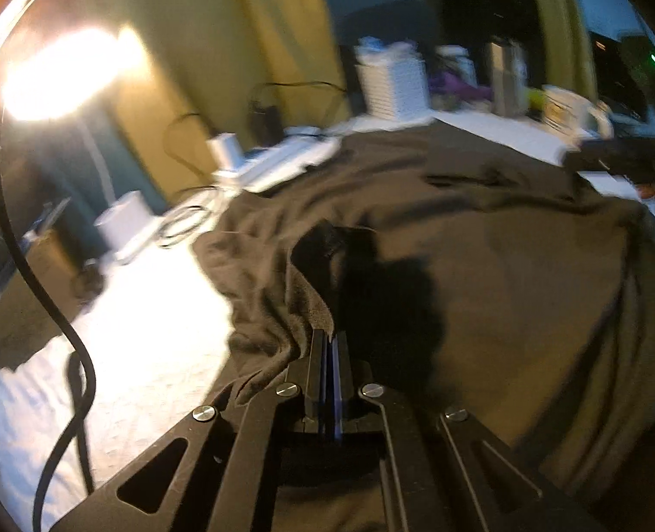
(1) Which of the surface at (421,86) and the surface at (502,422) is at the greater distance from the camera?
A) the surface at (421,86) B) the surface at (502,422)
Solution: A) the surface at (421,86)
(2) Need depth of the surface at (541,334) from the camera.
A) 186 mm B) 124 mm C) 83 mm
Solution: B) 124 mm
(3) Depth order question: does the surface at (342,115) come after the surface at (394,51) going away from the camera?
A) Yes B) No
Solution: A) Yes
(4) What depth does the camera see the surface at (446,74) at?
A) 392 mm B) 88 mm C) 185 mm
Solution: A) 392 mm
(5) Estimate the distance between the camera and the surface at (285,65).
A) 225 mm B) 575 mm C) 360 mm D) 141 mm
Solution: C) 360 mm
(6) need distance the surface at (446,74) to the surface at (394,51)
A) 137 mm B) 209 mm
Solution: A) 137 mm
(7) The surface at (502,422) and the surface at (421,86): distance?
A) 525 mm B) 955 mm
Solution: A) 525 mm
